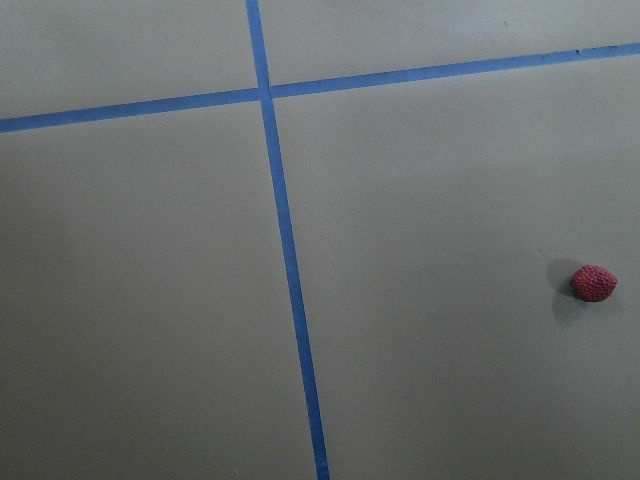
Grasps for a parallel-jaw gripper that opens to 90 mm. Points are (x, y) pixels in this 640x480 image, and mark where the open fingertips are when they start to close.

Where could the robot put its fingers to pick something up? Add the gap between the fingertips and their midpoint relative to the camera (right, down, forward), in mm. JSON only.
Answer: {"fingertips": [[568, 262], [605, 305]], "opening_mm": 49, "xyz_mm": [224, 35, 390]}

